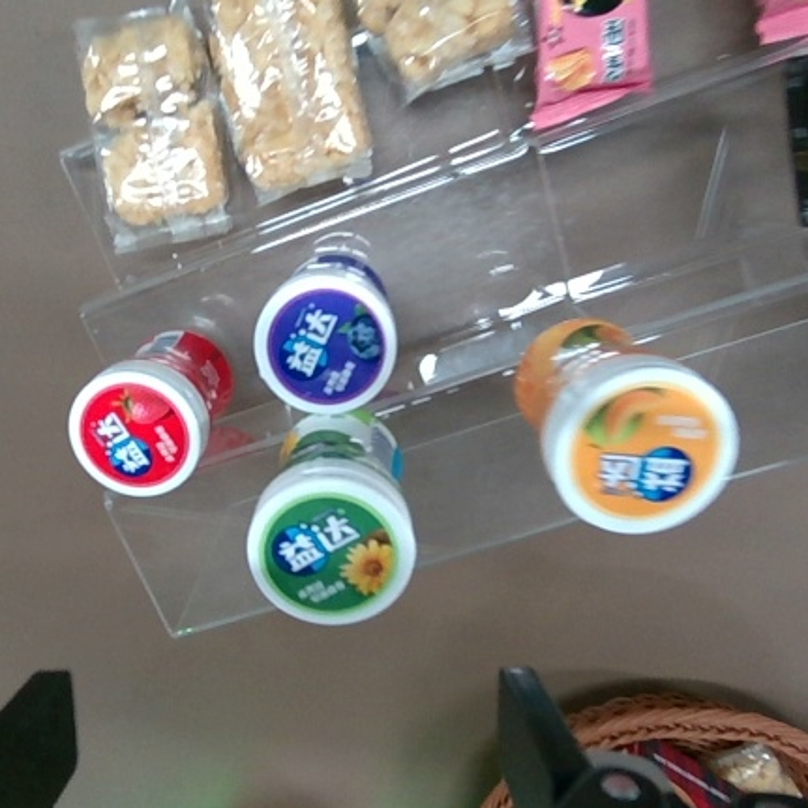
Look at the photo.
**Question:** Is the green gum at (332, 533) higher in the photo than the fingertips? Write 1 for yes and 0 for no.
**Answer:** 1.

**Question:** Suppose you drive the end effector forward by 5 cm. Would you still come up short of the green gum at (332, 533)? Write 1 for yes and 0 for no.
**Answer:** 1

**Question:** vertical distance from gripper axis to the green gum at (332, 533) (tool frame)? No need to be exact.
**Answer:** 1 cm up relative to the gripper axis.

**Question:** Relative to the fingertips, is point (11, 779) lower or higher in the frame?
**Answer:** In the frame, point (11, 779) appears lower than the fingertips.

